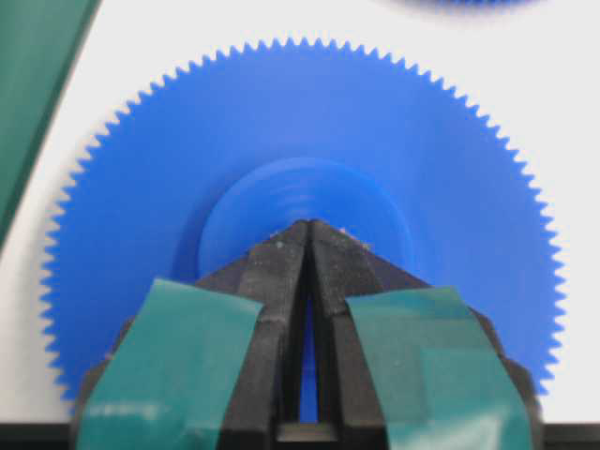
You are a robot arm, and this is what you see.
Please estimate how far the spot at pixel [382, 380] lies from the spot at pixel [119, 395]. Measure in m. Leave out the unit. 0.030
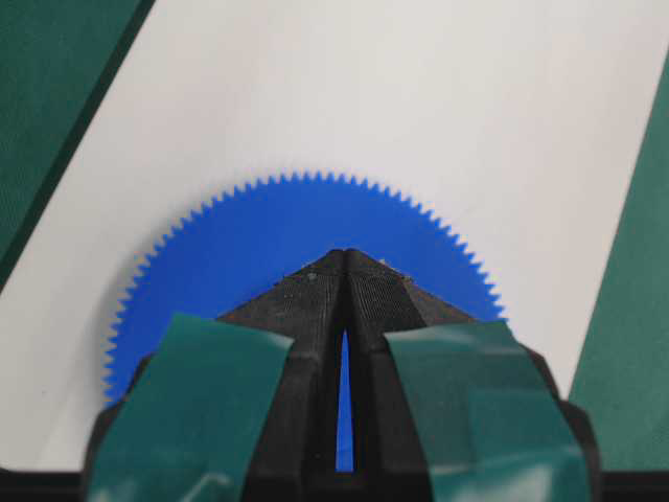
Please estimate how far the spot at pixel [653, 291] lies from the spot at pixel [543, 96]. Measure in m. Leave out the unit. 0.094
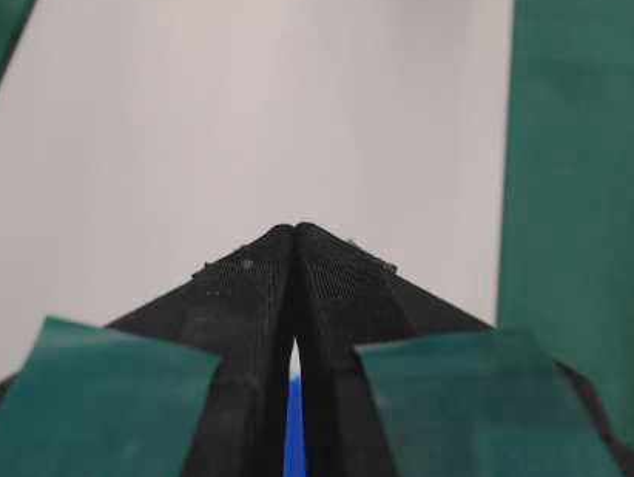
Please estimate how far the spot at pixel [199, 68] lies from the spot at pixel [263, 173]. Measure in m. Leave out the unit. 0.060
